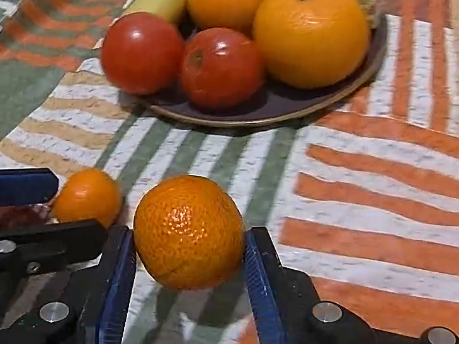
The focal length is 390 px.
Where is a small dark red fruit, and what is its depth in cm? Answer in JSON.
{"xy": [223, 64], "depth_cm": 19.6}
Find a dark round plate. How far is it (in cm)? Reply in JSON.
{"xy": [276, 104], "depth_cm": 21.5}
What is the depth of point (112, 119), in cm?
24.0
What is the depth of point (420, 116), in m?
0.183
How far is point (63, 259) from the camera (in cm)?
13.4
